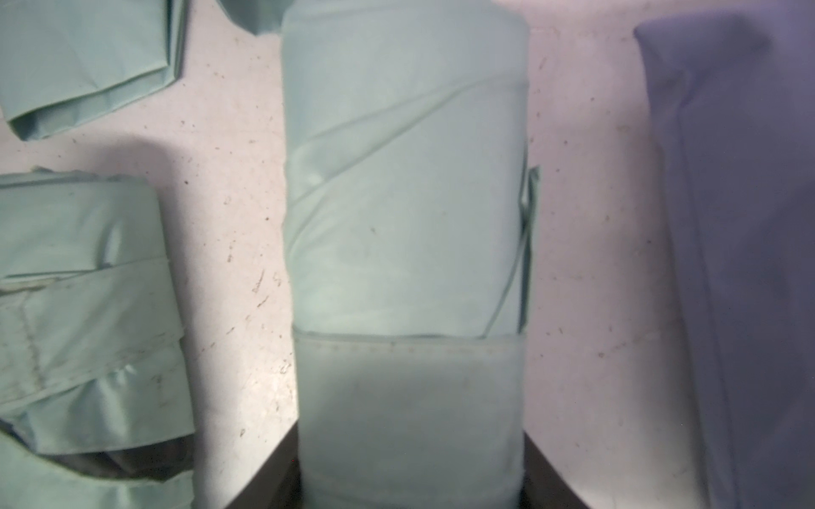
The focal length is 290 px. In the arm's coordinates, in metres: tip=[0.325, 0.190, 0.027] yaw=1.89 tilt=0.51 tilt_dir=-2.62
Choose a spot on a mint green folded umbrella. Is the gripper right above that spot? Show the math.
Mint green folded umbrella: pixel (405, 199)
Spot straight below the gripper: (407, 396)
Offset right in the picture ≈ 0.005 m
Offset up in the picture ≈ 0.059 m
Picture right, in the arm's axes = (cos(yaw), sin(yaw)) = (cos(1.89), sin(1.89)) = (-0.314, 0.949)
Picture up, in the arm's axes = (-sin(yaw), cos(yaw)) = (-0.949, -0.314)
Move = offset right * picture right + offset up * picture up = 0.005 * (-0.314, 0.949) + 0.059 * (-0.949, -0.314) = (-0.058, -0.014) m
New position = tip + move = (0.325, 0.190) + (-0.058, -0.014) = (0.267, 0.176) m
Length of the move = sqrt((-0.058)^2 + (-0.014)^2) = 0.060 m
Lined up (within 0.02 m)? 0.060 >= 0.02, so no
